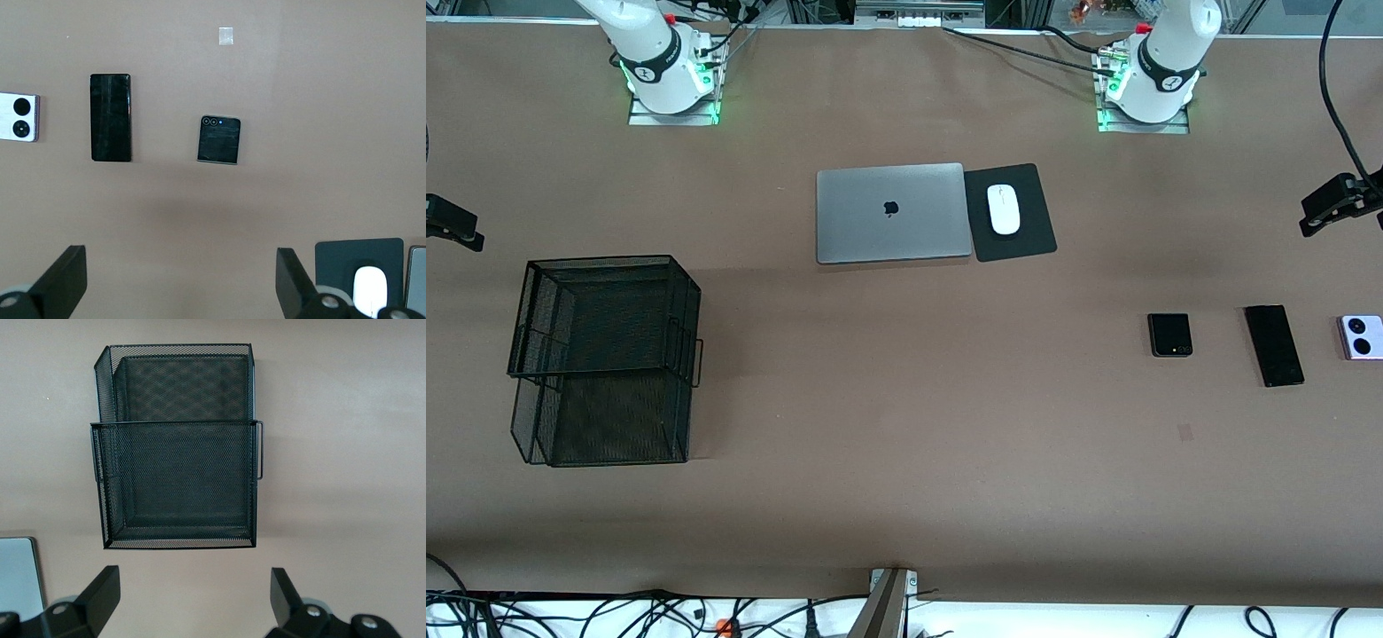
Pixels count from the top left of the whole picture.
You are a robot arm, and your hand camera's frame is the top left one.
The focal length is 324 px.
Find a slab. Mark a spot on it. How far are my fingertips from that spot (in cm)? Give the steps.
Where the fingertips would meet: pixel (182, 254), depth ≈ 16.4 cm
Slab: pixel (111, 117), depth ≈ 57.6 cm
Forward = object depth - fingertip depth = 57.6 - 16.4 = 41.2 cm
Right of the fingertips ≈ -15.1 cm
Down from the fingertips ≈ -8.9 cm
Total distance = √(forward² + right² + down²) = √(41.2² + (-15.1)² + (-8.9)²) = 44.8 cm
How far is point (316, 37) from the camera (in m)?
0.55
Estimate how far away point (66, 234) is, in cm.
61.1
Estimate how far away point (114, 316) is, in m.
0.63
